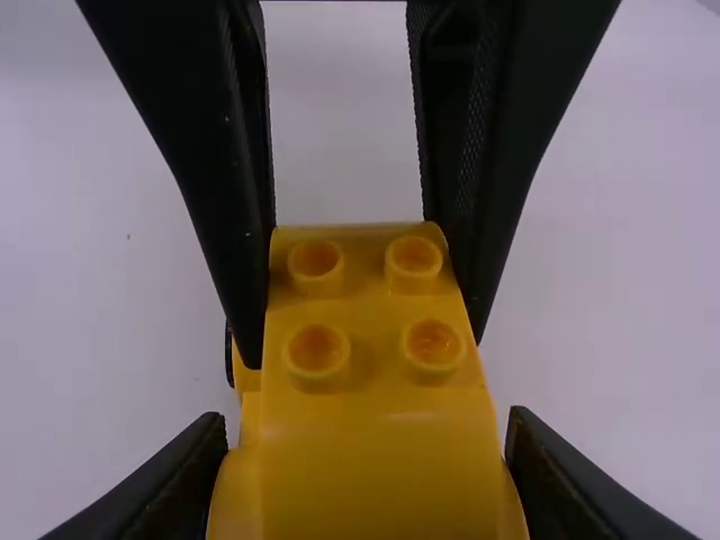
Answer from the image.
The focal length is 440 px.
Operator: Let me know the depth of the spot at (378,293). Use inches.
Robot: 2.9 inches
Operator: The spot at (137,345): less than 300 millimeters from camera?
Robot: yep
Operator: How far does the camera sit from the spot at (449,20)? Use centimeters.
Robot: 8.3 centimeters
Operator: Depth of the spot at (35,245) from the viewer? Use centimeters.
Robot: 14.4 centimeters
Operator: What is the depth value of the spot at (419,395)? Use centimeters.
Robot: 6.4 centimeters
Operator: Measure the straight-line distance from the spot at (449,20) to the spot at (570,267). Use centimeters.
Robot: 11.7 centimeters
